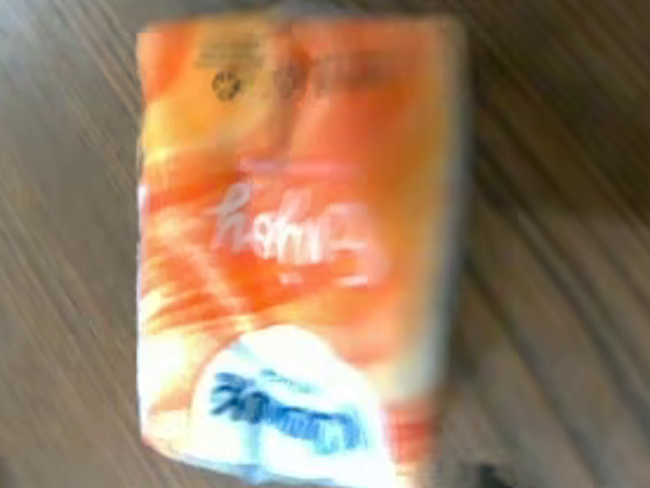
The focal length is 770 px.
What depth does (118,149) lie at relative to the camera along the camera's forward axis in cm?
16.2

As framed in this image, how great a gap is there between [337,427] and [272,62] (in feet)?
0.192

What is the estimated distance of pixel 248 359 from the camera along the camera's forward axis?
125mm

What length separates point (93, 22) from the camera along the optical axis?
0.524 ft

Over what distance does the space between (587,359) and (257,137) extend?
68mm

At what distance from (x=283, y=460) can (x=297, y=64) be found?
64 mm

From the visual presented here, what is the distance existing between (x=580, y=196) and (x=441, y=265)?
30 millimetres

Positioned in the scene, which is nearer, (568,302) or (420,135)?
(420,135)

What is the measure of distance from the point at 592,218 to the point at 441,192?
31mm

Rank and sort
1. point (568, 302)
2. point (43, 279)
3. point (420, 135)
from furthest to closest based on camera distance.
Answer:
point (43, 279)
point (568, 302)
point (420, 135)

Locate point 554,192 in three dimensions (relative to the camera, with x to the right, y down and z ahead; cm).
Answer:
(3.8, -0.9, 13.6)

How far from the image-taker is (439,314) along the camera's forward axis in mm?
123

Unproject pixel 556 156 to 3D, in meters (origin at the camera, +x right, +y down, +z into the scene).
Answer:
(0.038, -0.015, 0.135)

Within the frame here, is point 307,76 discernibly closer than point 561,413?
Yes

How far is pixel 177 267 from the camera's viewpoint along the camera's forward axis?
0.126 metres

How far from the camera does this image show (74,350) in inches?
6.75

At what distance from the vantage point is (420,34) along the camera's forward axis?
0.379 ft

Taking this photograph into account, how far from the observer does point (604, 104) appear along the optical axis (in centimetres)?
13.2

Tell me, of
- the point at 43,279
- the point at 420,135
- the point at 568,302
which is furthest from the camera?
the point at 43,279

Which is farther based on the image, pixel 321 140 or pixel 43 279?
pixel 43 279

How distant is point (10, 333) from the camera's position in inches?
6.96

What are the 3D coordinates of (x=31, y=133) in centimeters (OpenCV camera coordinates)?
(-6.8, -2.6, 16.8)

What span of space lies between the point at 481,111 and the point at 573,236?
0.026m
